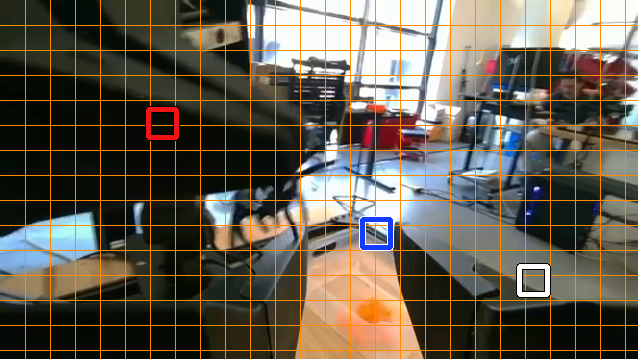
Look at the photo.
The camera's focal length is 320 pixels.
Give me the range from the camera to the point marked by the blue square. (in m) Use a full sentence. From where the picture was taken, the point marked by the blue square is about 0.69 m away.
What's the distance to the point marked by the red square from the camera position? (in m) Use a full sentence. The camera is separated from the point marked by the red square by 0.06 m.
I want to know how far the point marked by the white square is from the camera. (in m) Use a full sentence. The depth at the point marked by the white square is 2.11 m.
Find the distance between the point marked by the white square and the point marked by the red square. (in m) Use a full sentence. The vector from the point marked by the white square to the point marked by the red square has a length of 2.57 m.
